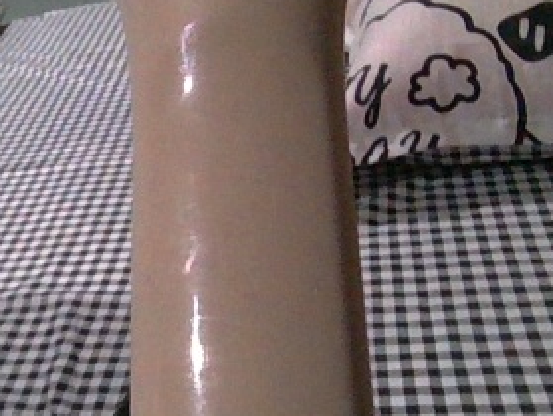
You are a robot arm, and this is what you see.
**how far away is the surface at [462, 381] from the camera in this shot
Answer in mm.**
approx. 661 millimetres

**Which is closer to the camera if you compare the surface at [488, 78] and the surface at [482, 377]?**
the surface at [482, 377]

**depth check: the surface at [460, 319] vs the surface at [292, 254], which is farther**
the surface at [460, 319]

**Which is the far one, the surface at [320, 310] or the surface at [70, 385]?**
the surface at [70, 385]

